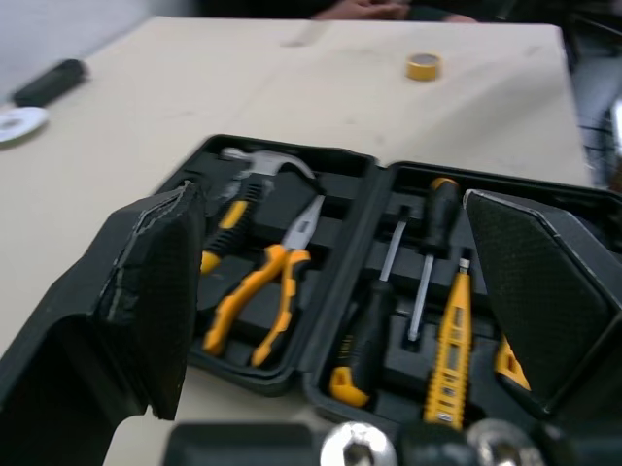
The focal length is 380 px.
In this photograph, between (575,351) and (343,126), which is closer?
(575,351)

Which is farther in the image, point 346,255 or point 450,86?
point 450,86

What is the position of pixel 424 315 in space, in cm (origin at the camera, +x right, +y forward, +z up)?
(7.4, 24.6, -5.6)

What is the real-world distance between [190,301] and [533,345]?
0.069 metres

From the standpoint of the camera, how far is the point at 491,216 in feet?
0.284

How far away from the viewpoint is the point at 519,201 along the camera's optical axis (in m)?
0.080

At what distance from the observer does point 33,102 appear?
0.554 metres

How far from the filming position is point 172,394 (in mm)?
71

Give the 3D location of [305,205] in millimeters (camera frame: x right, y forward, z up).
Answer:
(-4, 315, 20)

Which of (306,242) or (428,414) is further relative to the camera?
(306,242)

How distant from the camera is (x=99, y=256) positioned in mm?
61

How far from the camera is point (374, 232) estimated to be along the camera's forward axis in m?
0.291

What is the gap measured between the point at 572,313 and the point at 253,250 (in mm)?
252

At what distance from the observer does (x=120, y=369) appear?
6.0cm

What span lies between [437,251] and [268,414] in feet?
0.521

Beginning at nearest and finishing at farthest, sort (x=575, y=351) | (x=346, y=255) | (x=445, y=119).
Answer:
(x=575, y=351), (x=346, y=255), (x=445, y=119)

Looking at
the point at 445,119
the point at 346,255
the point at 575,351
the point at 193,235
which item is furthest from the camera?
the point at 445,119

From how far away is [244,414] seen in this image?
22.0 cm

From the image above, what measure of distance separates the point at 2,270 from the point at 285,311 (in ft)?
0.882

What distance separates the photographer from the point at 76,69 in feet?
1.977

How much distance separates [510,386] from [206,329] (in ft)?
0.592

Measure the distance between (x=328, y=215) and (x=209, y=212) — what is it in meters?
0.100

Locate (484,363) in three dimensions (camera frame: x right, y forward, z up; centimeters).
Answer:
(10.0, 21.4, -7.7)
